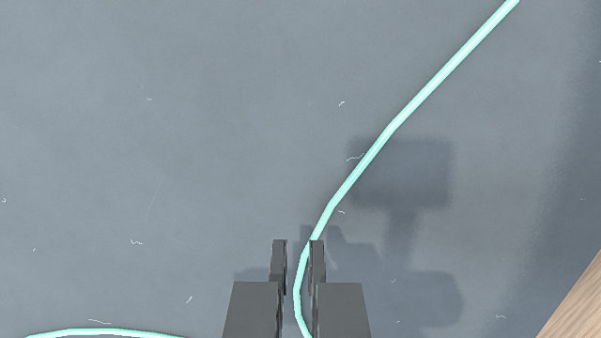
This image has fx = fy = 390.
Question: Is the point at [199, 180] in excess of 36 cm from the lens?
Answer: No.

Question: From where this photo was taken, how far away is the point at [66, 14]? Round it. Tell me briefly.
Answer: Measured from the camera, the point at [66, 14] is 17 cm away.

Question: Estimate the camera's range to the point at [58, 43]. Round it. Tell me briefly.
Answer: Relative to the camera, the point at [58, 43] sits at a depth of 17 cm.

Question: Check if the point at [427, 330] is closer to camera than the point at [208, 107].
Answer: No.

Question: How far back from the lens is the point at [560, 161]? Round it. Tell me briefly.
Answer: The distance from the camera to the point at [560, 161] is 19 cm.

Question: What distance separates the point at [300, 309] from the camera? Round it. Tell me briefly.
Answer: The distance from the camera to the point at [300, 309] is 24 cm.

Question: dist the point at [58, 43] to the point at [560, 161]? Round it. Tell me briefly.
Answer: The real-world distance between the point at [58, 43] and the point at [560, 161] is approximately 24 cm.

